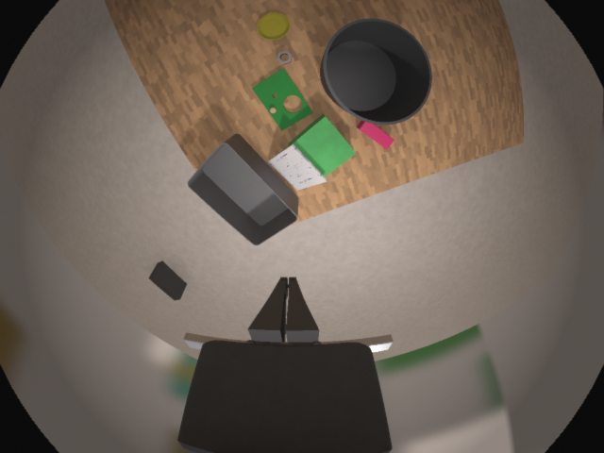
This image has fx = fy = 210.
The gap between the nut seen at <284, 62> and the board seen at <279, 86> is 0.7 centimetres.
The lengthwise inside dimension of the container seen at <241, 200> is 21.7 centimetres.
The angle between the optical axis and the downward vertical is 37 deg.
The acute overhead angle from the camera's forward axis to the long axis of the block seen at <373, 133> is 61 deg.
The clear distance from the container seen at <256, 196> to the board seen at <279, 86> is 7.5 centimetres.
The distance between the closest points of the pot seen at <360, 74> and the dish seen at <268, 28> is 8.3 centimetres.
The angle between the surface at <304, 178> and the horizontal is 40 deg.
